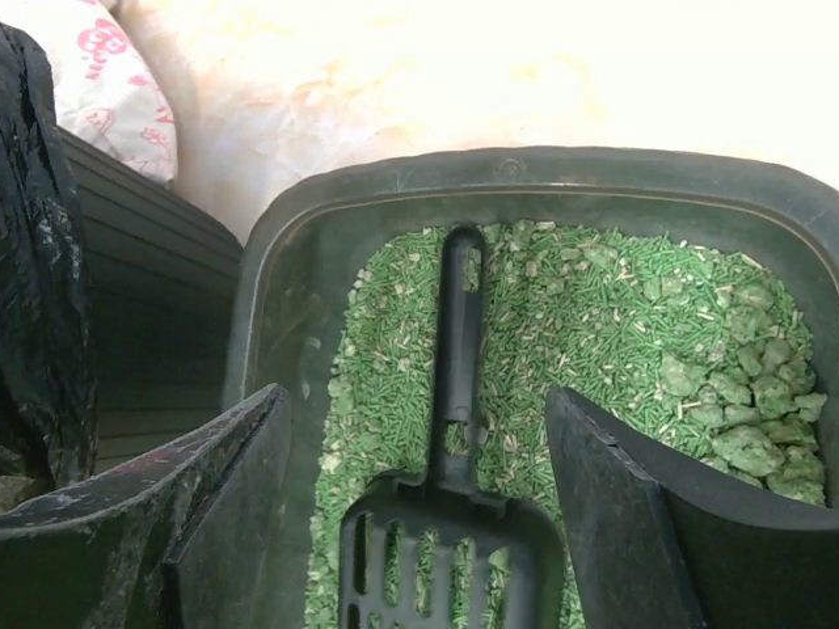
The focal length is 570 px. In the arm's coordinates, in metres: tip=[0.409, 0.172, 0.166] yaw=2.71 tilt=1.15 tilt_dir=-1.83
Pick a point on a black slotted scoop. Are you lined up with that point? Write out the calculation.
Black slotted scoop: at (450, 547)
Spot straight below the gripper: (521, 423)
Gap right in the image ≈ -0.023 m
Gap up in the image ≈ -0.050 m
Image right, in the arm's axes = (cos(yaw), sin(yaw)) = (cos(2.71), sin(2.71)) = (-0.908, 0.418)
Image up, in the arm's axes = (-sin(yaw), cos(yaw)) = (-0.418, -0.908)
Move = gap right × image right + gap up × image up = -0.023 × (-0.908, 0.418) + (-0.050) × (-0.418, -0.908) = (0.042, 0.036) m
Goal = tip + move = (0.409, 0.172) + (0.042, 0.036) = (0.451, 0.208) m
Distance to move = √(0.042² + 0.036²) = 0.055 m
Lined up (within 0.02 m)? 0.055 ≥ 0.02, so no
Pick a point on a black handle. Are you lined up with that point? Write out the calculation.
Black handle: at (454, 429)
Spot straight below the gripper: (521, 423)
Gap right in the image ≈ -0.024 m
Gap up in the image ≈ -0.002 m
Image right, in the arm's axes = (cos(yaw), sin(yaw)) = (cos(2.71), sin(2.71)) = (-0.908, 0.418)
Image up, in the arm's axes = (-sin(yaw), cos(yaw)) = (-0.418, -0.908)
Move = gap right × image right + gap up × image up = -0.024 × (-0.908, 0.418) + (-0.002) × (-0.418, -0.908) = (0.023, -0.008) m
Goal = tip + move = (0.409, 0.172) + (0.023, -0.008) = (0.432, 0.164) m
Distance to move = √(0.023² + (-0.008)²) = 0.024 m
Lined up (within 0.02 m)? 0.024 ≥ 0.02, so no
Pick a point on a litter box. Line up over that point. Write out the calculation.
Litter box: at (728, 203)
Spot straight below the gripper: (521, 423)
Gap right in the image ≈ 0.082 m
Gap up in the image ≈ 0.056 m
Image right, in the arm's axes = (cos(yaw), sin(yaw)) = (cos(2.71), sin(2.71)) = (-0.908, 0.418)
Image up, in the arm's axes = (-sin(yaw), cos(yaw)) = (-0.418, -0.908)
Move = gap right × image right + gap up × image up = 0.082 × (-0.908, 0.418) + 0.056 × (-0.418, -0.908) = (-0.098, -0.017) m
Goal = tip + move = (0.409, 0.172) + (-0.098, -0.017) = (0.311, 0.155) m
Distance to move = √((-0.098)² + (-0.017)²) = 0.099 m
Lined up before the move (within 0.02 m)? 0.099 ≥ 0.02, so no
